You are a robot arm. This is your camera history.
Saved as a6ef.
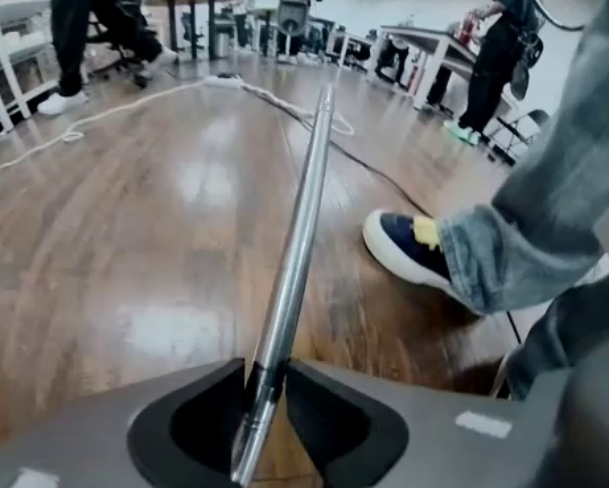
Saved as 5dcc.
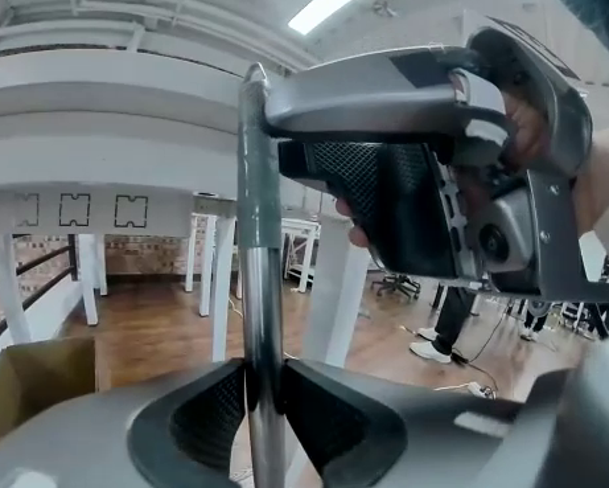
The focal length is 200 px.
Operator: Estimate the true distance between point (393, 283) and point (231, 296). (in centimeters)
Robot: 222.4 cm
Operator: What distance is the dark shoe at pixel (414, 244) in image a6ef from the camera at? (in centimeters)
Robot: 25.6 cm
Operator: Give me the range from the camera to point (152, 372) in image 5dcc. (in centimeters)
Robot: 56.9 cm
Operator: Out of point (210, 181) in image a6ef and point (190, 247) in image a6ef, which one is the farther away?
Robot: Point (210, 181) in image a6ef
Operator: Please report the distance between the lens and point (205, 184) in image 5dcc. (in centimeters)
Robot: 12.8 cm
